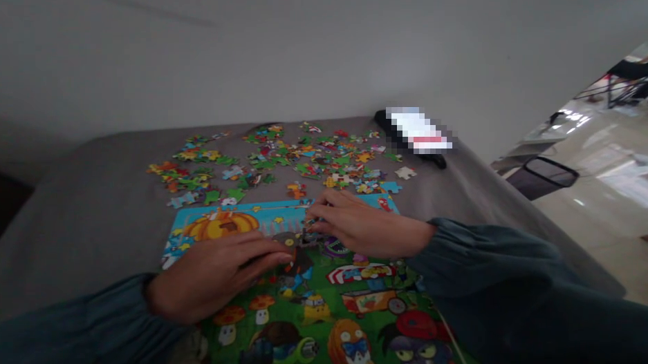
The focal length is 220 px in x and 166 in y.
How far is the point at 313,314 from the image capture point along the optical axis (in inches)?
8.64

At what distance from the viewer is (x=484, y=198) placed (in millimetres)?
348

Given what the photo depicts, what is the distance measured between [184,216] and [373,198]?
26.3 cm

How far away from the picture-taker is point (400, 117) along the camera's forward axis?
1.478ft

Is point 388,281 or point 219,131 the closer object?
point 388,281

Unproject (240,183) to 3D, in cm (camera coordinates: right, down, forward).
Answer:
(-12.7, 0.3, 34.3)

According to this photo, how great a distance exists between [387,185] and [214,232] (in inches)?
10.42

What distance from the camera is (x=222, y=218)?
0.979 feet

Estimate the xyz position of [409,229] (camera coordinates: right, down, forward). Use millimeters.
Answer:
(80, 59, 205)

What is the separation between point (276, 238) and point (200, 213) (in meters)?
0.12

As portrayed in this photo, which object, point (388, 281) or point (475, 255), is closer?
point (475, 255)

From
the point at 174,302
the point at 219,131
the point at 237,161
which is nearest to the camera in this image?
the point at 174,302

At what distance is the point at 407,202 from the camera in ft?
1.10

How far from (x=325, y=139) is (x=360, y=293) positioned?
0.34m

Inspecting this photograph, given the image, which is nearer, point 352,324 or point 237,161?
point 352,324

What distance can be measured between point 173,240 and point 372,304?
24.6 cm

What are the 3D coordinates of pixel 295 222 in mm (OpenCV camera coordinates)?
(-38, 73, 301)

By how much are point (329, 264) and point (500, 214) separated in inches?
10.84

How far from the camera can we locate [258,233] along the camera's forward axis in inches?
8.81

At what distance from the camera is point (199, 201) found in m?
0.32

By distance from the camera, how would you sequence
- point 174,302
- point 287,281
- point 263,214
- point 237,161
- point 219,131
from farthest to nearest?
point 219,131 > point 237,161 > point 263,214 > point 287,281 > point 174,302

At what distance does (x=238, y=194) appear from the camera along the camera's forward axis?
0.33 m

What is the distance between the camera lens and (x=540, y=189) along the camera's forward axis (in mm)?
1108
